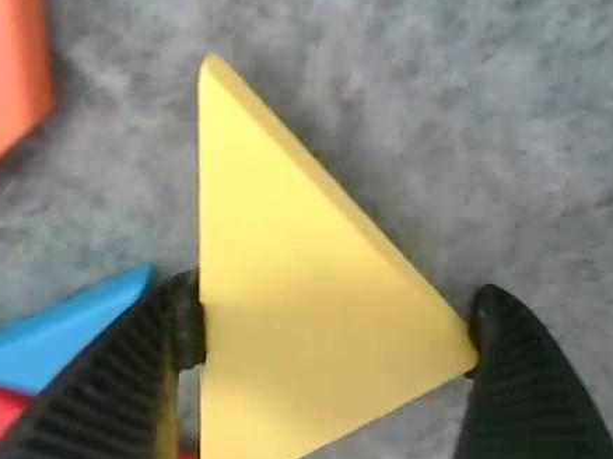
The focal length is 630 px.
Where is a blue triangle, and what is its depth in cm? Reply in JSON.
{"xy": [21, 356], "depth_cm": 12.1}
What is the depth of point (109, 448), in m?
0.082
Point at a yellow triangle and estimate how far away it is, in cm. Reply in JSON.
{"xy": [329, 333], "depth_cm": 11.0}
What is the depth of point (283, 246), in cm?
10.3
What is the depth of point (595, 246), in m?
0.114
